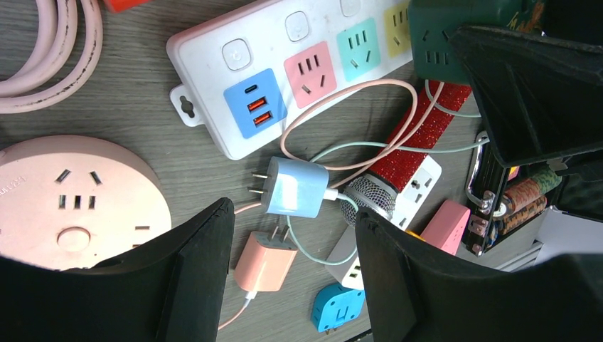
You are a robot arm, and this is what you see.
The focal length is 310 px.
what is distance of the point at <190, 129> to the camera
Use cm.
20.4 centimetres.

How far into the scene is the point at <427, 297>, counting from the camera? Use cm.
6.7 centimetres.

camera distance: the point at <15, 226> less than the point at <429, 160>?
Yes.

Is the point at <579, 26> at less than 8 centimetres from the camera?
No.

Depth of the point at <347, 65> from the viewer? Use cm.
21.2 centimetres.

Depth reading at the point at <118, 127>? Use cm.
18.2 centimetres.

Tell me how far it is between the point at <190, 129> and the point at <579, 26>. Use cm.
24.1 centimetres.

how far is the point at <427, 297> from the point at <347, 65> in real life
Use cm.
17.7 centimetres.

